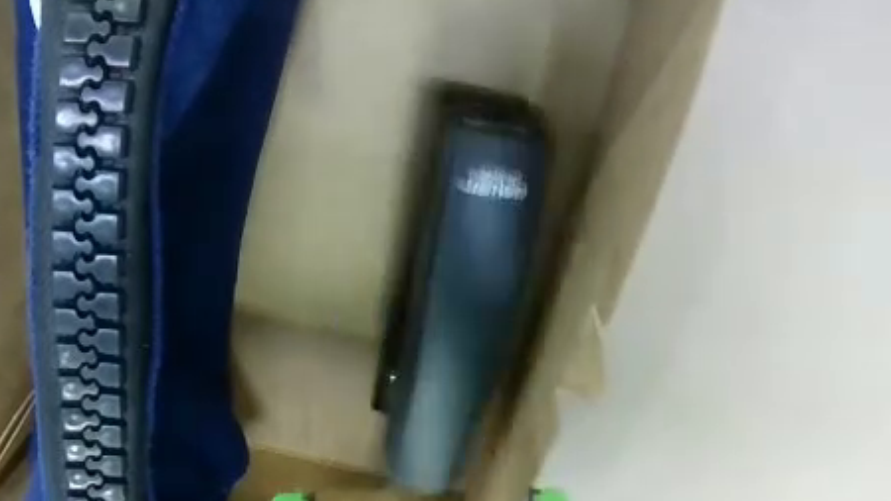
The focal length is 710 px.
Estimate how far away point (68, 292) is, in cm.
12.9
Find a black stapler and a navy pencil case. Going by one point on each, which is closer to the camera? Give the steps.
Black stapler: pixel (468, 319), depth ≈ 19.6 cm
Navy pencil case: pixel (129, 242), depth ≈ 12.6 cm
Compare the depths: 12.6 < 19.6
Closer: navy pencil case
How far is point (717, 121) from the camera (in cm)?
19.7
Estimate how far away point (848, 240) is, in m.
0.209
